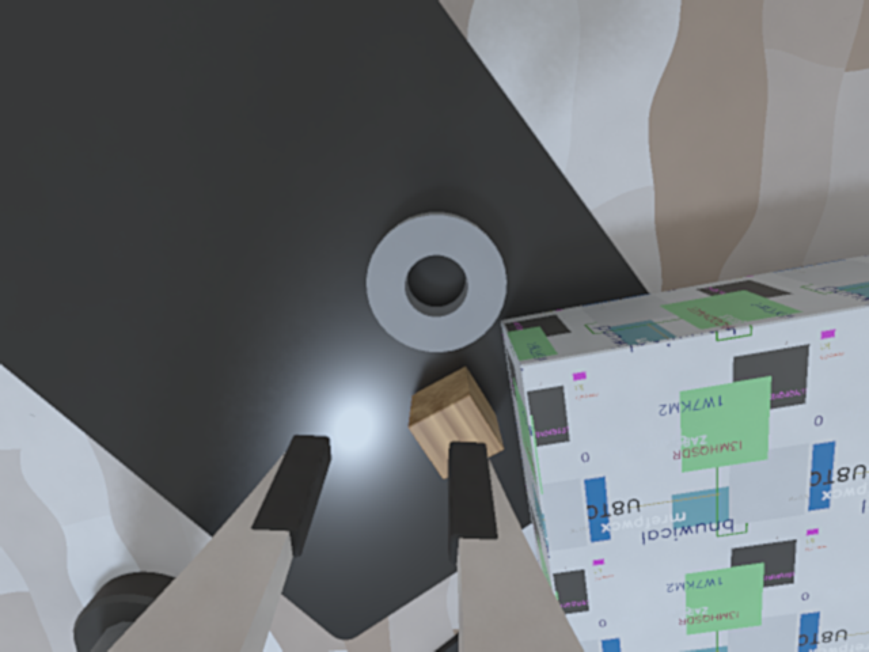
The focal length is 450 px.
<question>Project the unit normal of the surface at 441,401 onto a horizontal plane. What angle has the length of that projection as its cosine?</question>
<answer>About 1°.</answer>
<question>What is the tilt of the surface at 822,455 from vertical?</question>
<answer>About 90°.</answer>
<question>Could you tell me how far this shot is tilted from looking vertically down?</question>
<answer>About 18°.</answer>
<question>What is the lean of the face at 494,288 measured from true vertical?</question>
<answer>About 90°.</answer>
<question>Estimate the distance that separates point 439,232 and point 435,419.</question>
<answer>About 9.3 centimeters.</answer>
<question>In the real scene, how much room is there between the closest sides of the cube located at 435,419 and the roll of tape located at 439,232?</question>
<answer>About 1.9 centimeters.</answer>
